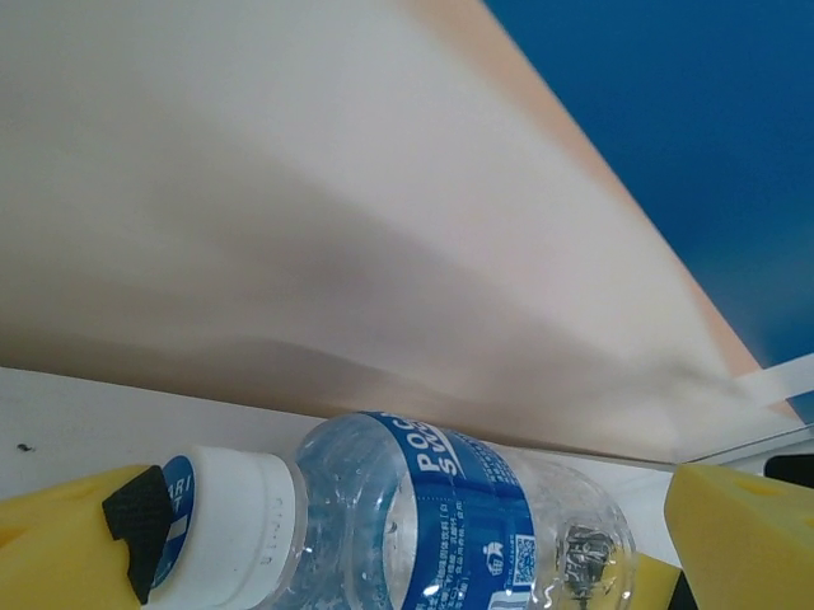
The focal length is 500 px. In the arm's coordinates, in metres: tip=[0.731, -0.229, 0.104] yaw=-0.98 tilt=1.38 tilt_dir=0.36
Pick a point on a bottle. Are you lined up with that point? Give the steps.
Bottle: pixel (394, 511)
Spot straight below the gripper: (309, 534)
Gap right in the picture ≈ 0.016 m
Gap up in the picture ≈ 0.008 m
Picture right, in the arm's axes = (cos(yaw), sin(yaw)) = (cos(-0.98), sin(-0.98)) = (0.557, -0.830)
Picture up, in the arm's axes = (-sin(yaw), cos(yaw)) = (0.830, 0.557)
Move = gap right × picture right + gap up × picture up = 0.016 × (0.557, -0.830) + 0.008 × (0.830, 0.557) = (0.016, -0.009) m
New position = tip + move = (0.731, -0.229) + (0.016, -0.009) = (0.747, -0.238) m
Length of the move = √(0.016² + (-0.009)²) = 0.018 m
Lined up (within 0.02 m)? 0.018 < 0.02, so yes
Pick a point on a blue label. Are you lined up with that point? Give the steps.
Blue label: pixel (176, 486)
Spot straight below the gripper: (309, 534)
Gap right in the picture ≈ -0.027 m
Gap up in the picture ≈ 0.004 m
Picture right, in the arm's axes = (cos(yaw), sin(yaw)) = (cos(-0.98), sin(-0.98)) = (0.557, -0.830)
Picture up, in the arm's axes = (-sin(yaw), cos(yaw)) = (0.830, 0.557)
Move = gap right × picture right + gap up × picture up = -0.027 × (0.557, -0.830) + 0.004 × (0.830, 0.557) = (-0.012, 0.025) m
New position = tip + move = (0.731, -0.229) + (-0.012, 0.025) = (0.719, -0.204) m
Length of the move = √((-0.012)² + 0.025²) = 0.028 m
Lined up (within 0.02 m)? 0.028 ≥ 0.02, so no
